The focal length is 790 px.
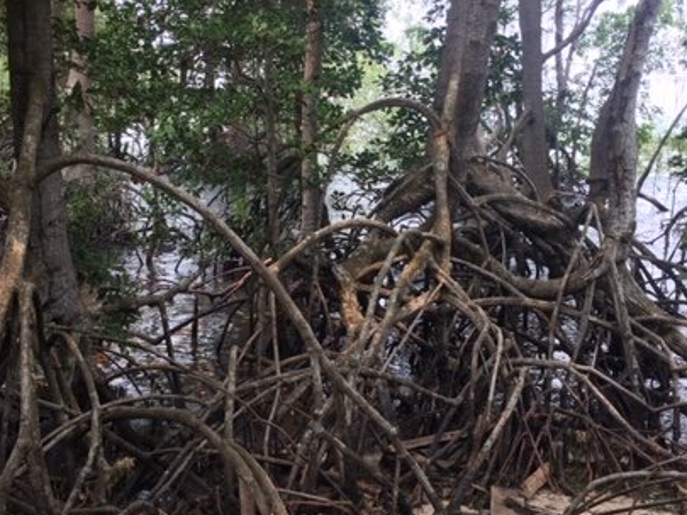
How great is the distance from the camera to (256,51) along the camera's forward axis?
4.58 metres

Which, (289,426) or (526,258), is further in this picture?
(526,258)

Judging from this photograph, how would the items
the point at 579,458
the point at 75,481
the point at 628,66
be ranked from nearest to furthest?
the point at 75,481 < the point at 579,458 < the point at 628,66

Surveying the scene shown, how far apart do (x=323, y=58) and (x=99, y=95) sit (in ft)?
6.71

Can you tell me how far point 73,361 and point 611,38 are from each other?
14.0 metres

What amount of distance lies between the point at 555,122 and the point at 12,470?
10502 millimetres

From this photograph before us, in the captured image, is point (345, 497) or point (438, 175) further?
point (438, 175)

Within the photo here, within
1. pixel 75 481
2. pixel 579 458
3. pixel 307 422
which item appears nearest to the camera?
pixel 75 481

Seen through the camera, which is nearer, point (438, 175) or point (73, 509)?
point (73, 509)

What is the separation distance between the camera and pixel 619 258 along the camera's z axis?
4.71m

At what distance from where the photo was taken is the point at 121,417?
301 centimetres

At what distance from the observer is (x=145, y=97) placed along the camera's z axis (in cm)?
428

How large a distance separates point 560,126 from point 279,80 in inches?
323

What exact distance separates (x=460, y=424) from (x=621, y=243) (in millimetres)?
1570

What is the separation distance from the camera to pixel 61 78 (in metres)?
5.88

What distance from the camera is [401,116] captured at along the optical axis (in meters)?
6.13

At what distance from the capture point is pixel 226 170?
5159 mm

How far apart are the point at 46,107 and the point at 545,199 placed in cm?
407

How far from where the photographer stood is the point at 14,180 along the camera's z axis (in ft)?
10.2

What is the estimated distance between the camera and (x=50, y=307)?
3.54 metres

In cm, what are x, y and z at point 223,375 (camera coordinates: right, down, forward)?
(-70, 69, 457)

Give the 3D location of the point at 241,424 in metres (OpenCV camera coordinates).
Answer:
(-0.46, 0.76, 3.55)

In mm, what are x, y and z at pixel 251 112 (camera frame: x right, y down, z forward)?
(-575, -909, 4948)
